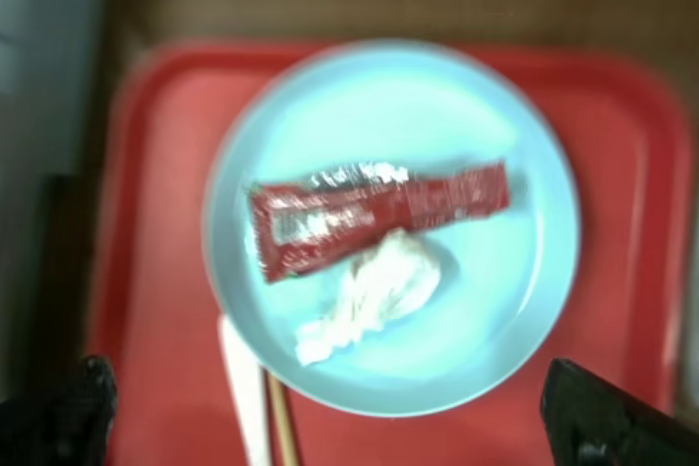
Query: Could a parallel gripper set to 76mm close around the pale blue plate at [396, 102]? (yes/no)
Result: No
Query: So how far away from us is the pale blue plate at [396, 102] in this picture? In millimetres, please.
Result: Around 237mm.
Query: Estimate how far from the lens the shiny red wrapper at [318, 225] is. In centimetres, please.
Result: 24.2cm from the camera.
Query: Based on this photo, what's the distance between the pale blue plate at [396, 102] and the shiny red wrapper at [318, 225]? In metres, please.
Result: Close to 0.075m.
